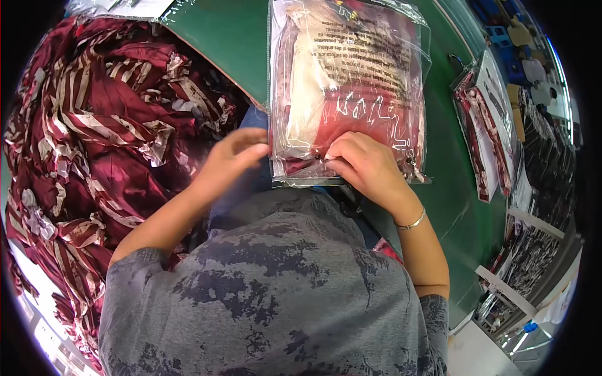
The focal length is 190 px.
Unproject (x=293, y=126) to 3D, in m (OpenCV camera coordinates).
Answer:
(0.000, -0.094, 0.266)

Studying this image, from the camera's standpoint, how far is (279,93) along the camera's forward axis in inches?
10.44

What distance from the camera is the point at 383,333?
0.138 meters

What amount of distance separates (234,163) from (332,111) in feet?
0.505

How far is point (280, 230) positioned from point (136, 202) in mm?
428

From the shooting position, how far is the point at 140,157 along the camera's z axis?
34.1cm

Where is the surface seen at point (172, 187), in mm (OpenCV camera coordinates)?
(-338, -15, 465)

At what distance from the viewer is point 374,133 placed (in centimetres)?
27.2

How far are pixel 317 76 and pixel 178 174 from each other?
43.6cm

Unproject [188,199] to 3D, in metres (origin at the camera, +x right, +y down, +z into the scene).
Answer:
(-0.150, 0.010, 0.250)

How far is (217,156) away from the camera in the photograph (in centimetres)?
26.2

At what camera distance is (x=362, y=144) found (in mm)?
248

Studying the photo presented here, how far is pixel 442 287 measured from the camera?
241 mm

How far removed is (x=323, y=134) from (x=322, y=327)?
0.245 metres

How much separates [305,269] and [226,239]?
0.262 feet

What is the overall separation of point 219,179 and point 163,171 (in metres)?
0.292

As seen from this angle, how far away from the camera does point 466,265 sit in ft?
1.987

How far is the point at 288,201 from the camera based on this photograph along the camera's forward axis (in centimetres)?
35.6
